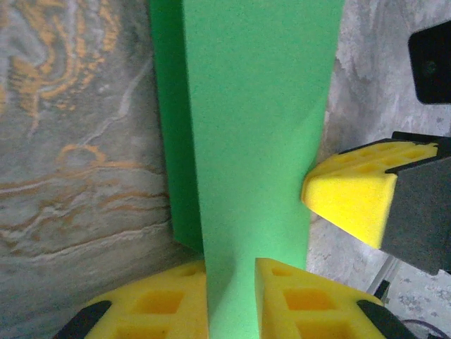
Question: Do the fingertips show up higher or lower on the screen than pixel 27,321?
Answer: higher

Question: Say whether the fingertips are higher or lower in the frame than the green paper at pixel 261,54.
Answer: lower

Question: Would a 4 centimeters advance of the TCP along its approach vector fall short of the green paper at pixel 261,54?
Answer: nope

